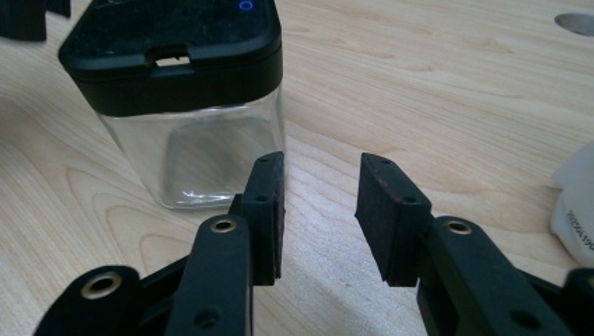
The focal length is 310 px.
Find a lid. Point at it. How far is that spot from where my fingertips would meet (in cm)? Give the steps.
Where the fingertips would meet: at (320, 185), depth ≈ 11.2 cm
Lid: at (219, 34), depth ≈ 9.5 cm
Ahead = object depth − fingertip depth = 9.5 − 11.2 = -1.7 cm
Right of the fingertips ≈ -3.3 cm
Down from the fingertips ≈ -4.8 cm
Straight-line distance = √(ahead² + right² + down²) = √((-1.7)² + (-3.3)² + (-4.8)²) = 6.1 cm
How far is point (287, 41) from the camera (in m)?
0.274
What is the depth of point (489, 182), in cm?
16.5
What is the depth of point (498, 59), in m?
0.245
